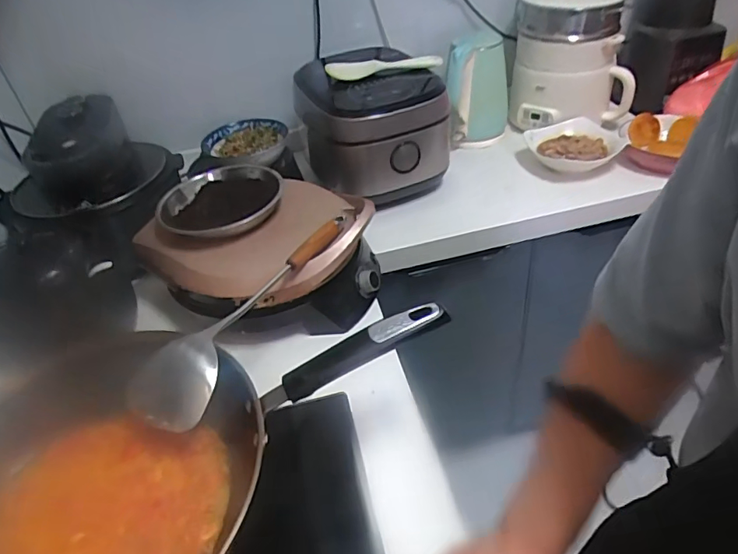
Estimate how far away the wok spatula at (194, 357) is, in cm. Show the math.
Edge pixels: (335, 217), (174, 432)
True span ≈ 32.8 cm
Span in the image = √((335 - 174)² + (432 - 217)²) = 269 px
Focal length ≈ 500 px
Depth = focal length × true span / span in the image = 500 × 32.8 / 269 = 61.0 cm
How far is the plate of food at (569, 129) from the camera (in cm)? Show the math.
Edge pixels: (539, 161), (627, 137)
True span ≈ 18.8 cm
Span in the image = √((627 - 539)² + (161 - 137)²) = 91 px
Depth = focal length × true span / span in the image = 500 × 18.8 / 91 = 103.3 cm
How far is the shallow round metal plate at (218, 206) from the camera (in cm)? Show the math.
Edge pixels: (155, 217), (282, 184)
True span ≈ 19.9 cm
Span in the image = √((282 - 155)² + (217 - 184)²) = 131 px
Depth = focal length × true span / span in the image = 500 × 19.9 / 131 = 76.0 cm
